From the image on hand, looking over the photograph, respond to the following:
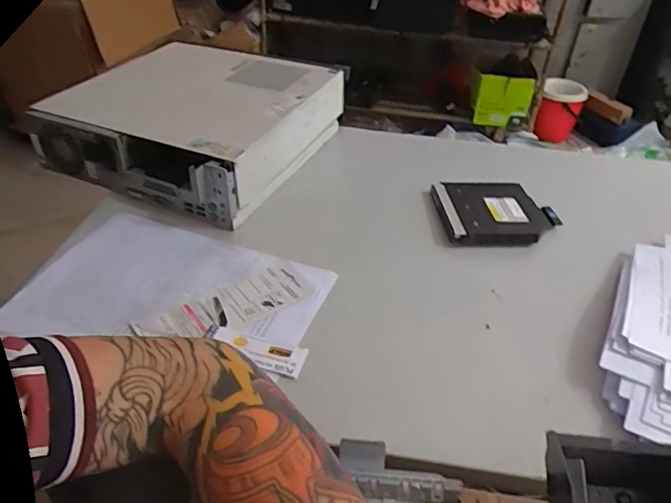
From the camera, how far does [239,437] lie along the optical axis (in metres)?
0.290

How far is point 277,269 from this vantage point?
25.20 inches

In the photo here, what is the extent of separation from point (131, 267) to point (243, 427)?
1.654 ft

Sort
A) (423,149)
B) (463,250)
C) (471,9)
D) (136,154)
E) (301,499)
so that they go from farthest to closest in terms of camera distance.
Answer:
(471,9)
(423,149)
(136,154)
(463,250)
(301,499)

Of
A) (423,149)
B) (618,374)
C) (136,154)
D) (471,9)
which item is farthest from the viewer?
(471,9)

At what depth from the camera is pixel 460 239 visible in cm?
67.5

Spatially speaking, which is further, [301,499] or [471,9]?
[471,9]

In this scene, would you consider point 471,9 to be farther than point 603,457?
Yes

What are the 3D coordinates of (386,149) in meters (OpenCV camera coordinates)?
(0.091, -0.182, 0.946)

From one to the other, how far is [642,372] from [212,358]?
1.281 feet

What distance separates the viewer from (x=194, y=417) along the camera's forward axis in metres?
0.303

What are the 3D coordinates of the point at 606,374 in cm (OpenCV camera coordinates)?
(25.4, 11.6, 49.8)

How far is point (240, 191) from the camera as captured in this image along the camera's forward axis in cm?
69.3

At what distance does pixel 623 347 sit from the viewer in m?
0.503

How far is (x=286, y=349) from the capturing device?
0.535 meters

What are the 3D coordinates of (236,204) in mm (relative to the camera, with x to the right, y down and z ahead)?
(-131, -63, 704)

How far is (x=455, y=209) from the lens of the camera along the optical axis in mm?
728

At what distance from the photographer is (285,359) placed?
1.711 ft

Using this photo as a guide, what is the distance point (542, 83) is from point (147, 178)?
228.3cm

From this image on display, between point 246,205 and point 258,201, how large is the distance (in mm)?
43

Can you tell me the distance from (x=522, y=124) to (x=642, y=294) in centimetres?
221.7

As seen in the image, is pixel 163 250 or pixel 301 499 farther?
pixel 163 250

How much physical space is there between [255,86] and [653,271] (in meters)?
0.671
